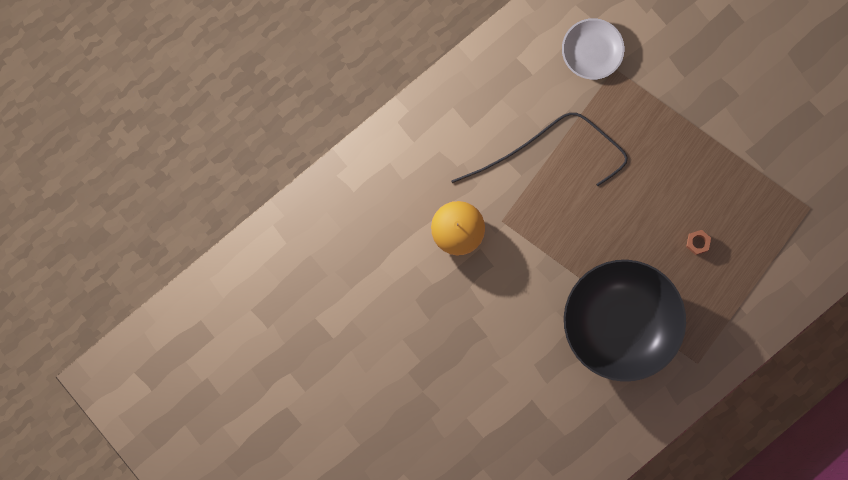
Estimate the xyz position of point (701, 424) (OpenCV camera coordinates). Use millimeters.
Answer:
(551, 366, 3616)

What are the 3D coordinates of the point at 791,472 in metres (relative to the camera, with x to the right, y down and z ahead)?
(0.601, 0.380, 2.979)

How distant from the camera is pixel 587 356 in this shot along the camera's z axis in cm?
267.8

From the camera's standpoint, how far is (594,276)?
2.683 meters

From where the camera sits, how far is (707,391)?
2.695 meters

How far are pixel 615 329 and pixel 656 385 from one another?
0.102 m

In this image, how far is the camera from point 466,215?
2.667m

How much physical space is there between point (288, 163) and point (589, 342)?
1.177 meters

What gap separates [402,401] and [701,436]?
1.088 meters

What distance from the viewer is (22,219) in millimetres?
3708

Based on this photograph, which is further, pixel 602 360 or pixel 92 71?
pixel 92 71

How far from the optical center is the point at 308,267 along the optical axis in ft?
8.974

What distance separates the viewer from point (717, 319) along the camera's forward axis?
270.6 centimetres

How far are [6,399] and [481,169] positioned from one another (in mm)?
1376

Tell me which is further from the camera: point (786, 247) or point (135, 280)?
point (135, 280)

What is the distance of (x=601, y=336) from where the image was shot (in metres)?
2.704

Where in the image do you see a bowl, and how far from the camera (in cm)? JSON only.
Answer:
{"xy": [593, 48], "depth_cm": 275.8}
